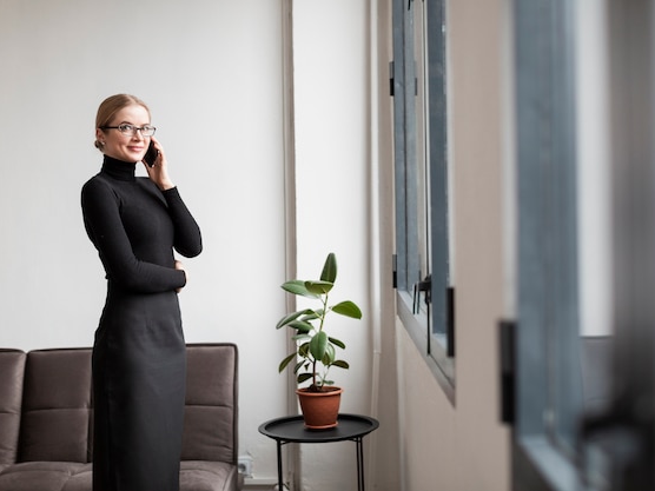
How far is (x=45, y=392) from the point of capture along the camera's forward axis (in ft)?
12.6

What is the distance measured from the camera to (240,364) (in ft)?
14.1

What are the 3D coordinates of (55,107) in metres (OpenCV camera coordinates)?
(-1.26, -0.64, 4.31)

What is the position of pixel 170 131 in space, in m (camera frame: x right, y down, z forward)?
(-0.73, -0.53, 4.29)

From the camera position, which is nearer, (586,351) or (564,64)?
(564,64)

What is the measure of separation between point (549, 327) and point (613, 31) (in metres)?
0.46

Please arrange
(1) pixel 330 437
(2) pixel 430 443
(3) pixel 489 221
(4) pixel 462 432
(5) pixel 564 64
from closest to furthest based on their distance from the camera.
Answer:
(5) pixel 564 64 < (3) pixel 489 221 < (4) pixel 462 432 < (2) pixel 430 443 < (1) pixel 330 437

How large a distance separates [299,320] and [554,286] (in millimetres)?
2714

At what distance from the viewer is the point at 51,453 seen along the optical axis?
376 cm

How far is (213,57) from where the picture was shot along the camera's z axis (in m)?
4.29

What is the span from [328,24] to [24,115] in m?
1.48

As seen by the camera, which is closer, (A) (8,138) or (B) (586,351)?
(B) (586,351)

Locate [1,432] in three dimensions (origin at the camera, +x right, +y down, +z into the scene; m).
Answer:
(-1.33, 0.76, 3.79)

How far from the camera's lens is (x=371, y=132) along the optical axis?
13.4ft

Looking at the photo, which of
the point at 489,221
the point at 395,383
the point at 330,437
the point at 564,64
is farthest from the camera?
the point at 395,383

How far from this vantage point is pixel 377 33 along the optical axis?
4.05m

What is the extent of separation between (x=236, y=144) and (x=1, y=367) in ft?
4.65

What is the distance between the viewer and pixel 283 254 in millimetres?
4277

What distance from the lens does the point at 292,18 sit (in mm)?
4116

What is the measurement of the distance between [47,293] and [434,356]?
246 centimetres

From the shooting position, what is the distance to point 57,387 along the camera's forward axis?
12.6 feet

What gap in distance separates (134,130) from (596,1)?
72.4 inches

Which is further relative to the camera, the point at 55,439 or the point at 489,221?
the point at 55,439
